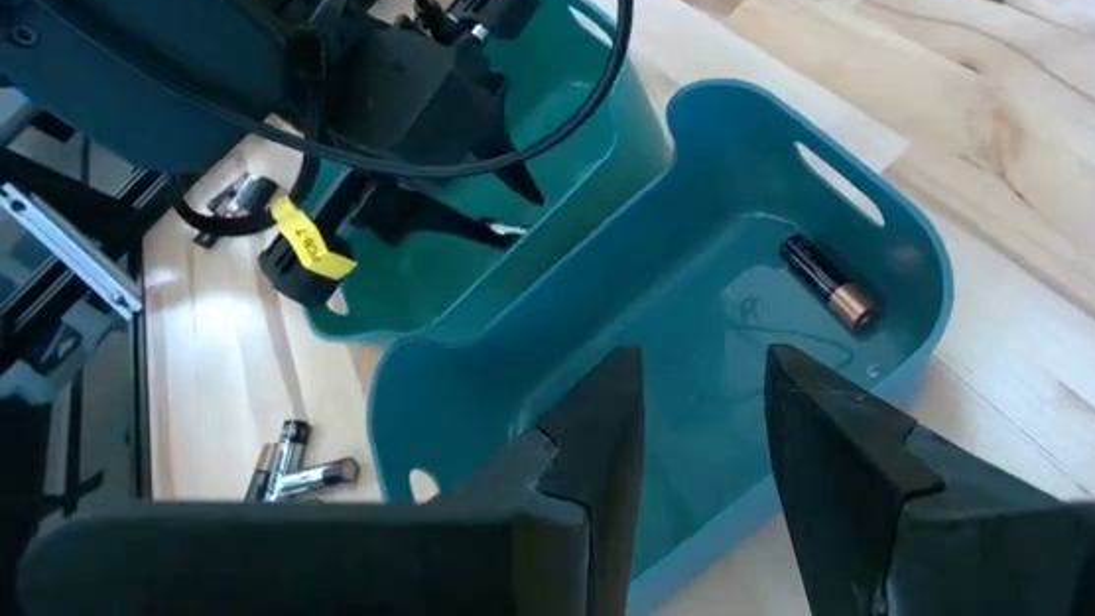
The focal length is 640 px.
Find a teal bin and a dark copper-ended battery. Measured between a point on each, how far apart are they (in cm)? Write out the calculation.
Teal bin: pixel (676, 288), depth ≈ 30.6 cm
Dark copper-ended battery: pixel (847, 300), depth ≈ 25.5 cm
Offset in the image plane ≈ 6.5 cm
Depth offset = 30.6 − 25.5 = 5.1 cm
Distance = √(offset in the image plane² + depth offset²) = √(6.5² + 5.1²) = 8.3 cm
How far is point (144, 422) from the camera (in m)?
0.485
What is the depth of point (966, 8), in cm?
30.4
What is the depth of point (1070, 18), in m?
0.277
